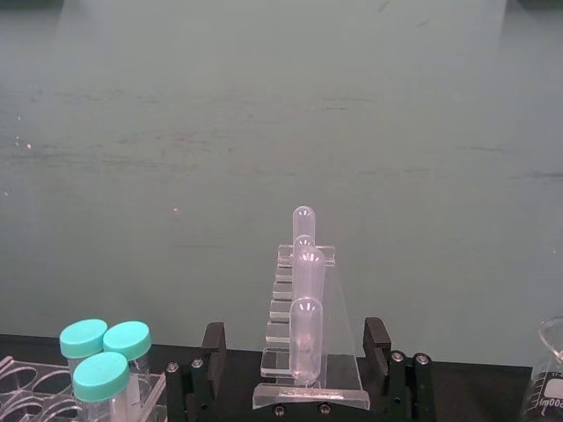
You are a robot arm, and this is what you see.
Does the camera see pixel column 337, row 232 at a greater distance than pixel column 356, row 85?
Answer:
yes
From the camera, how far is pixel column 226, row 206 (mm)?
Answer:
roughly 760 millimeters
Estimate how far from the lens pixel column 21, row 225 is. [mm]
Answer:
roughly 815 millimeters
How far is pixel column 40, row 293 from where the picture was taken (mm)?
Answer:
roughly 876 millimeters
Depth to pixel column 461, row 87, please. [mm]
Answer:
roughly 638 millimeters
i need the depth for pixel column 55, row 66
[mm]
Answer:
roughly 693 millimeters
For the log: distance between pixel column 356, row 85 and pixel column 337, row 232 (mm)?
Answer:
roughly 303 millimeters
